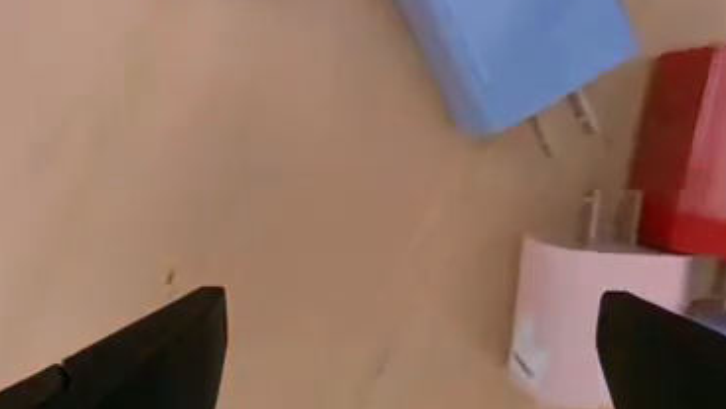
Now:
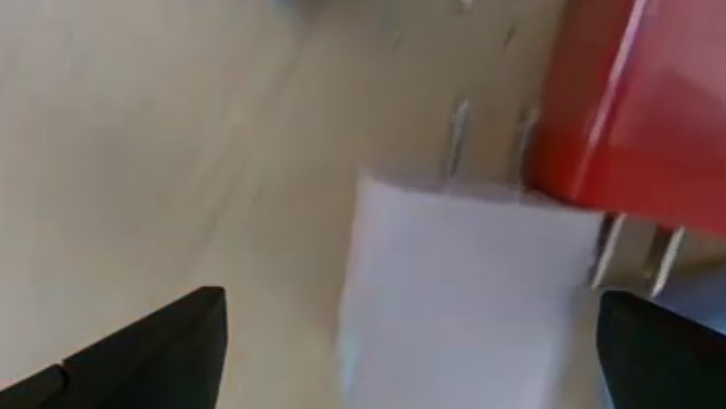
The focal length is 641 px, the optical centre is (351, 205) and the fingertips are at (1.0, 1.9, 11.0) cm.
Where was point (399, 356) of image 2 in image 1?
[576, 360]
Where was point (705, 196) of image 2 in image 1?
out of view
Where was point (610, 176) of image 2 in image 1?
[691, 233]
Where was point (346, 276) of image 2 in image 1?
[510, 313]
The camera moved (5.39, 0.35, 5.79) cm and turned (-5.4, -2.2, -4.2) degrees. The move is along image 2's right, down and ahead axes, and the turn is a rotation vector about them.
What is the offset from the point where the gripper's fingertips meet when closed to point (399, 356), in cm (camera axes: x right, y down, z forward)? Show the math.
Same point in image 1: (576, 360)
Lens distortion: small
Without the rotation = (576, 360) rotated by (5.4, 2.2, 4.2) degrees = (590, 316)
Parallax in x = 590 - 399 = 191 px
Pixels from centre = 590 - 351 = 239 px
Depth = (focal length * move right - pixels from centre * move ahead) / parallax = (641 * 5.39 - 239 * 5.79) / 191 = (3454.99 - 1383.81) / 191 = 2071.18 / 191 = 10.8 cm
Right of the camera = (x - centre x) * depth / focal length = (399 - 351) * 10.8 / 641 = 0.8 cm
Down from the camera = (y - centre y) * depth / focal length = (356 - 205) * 10.8 / 641 = 2.5 cm
Offset = (right, down, depth) - fingertips = (0.8, 2.5, 10.8) - (1.0, 1.9, 11.0) = (-0.2, 0.6, -0.2) cm
Between the fingers? yes
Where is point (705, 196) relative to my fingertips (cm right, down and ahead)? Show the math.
Same point in image 1: out of view, so can't triangulate
Depth: about 10.9 cm
Right of the camera = (x - centre x) * depth / focal length = (705 - 351) * 10.9 / 641 = 6.0 cm
Down from the camera = (y - centre y) * depth / focal length = (196 - 205) * 10.9 / 641 = -0.2 cm
Offset = (right, down, depth) - fingertips = (6.0, -0.2, 10.9) - (1.0, 1.9, 11.0) = (5.0, -2.1, -0.1) cm
Between the fingers? no
